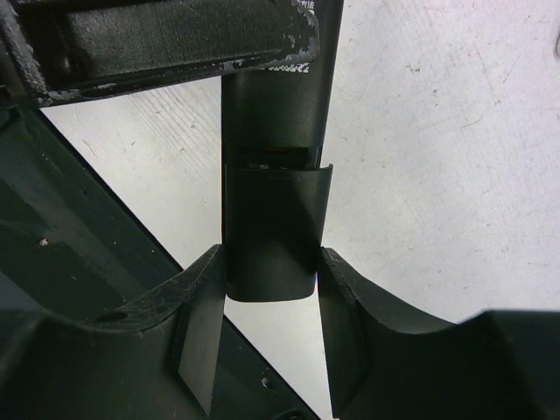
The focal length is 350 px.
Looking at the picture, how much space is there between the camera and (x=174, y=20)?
0.317 feet

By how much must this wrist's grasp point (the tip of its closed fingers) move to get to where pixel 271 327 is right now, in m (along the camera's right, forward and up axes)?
(-0.004, 0.211, -0.106)

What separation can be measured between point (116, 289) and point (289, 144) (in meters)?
0.282

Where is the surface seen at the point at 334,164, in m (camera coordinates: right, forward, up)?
(0.049, 0.300, 0.039)

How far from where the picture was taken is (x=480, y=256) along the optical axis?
0.346 metres

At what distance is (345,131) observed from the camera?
290mm

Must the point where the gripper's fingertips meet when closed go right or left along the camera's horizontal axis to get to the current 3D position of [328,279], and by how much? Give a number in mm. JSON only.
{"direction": "right", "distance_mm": 20}

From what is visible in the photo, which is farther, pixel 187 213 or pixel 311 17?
pixel 187 213

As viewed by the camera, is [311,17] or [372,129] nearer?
[311,17]

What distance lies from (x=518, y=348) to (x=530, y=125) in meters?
0.343

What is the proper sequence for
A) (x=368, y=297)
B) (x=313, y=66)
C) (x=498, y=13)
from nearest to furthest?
(x=368, y=297) → (x=313, y=66) → (x=498, y=13)

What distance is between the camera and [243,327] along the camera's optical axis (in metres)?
0.357

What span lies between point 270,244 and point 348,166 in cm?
18.6

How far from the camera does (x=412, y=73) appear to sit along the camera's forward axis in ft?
0.904

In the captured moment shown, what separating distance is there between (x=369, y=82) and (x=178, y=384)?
0.864ft

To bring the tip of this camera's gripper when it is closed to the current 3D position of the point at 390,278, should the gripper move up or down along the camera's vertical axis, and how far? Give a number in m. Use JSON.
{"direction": "down", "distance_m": 0.052}

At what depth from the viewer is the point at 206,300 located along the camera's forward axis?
0.104 m

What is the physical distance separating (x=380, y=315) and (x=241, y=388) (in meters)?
0.369

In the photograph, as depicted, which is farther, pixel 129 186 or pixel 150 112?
pixel 129 186

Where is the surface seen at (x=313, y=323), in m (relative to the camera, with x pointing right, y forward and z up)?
(0.037, 0.363, -0.121)

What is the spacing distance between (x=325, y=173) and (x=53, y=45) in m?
0.091

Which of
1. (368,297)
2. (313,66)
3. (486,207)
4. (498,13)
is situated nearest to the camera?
(368,297)

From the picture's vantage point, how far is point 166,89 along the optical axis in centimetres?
26.8

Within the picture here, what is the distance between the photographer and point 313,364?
384 mm

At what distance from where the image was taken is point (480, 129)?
0.297 m

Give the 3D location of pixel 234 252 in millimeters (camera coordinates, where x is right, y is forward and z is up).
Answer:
(-18, 137, -17)

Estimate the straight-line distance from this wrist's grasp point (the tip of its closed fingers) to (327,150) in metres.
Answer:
0.167
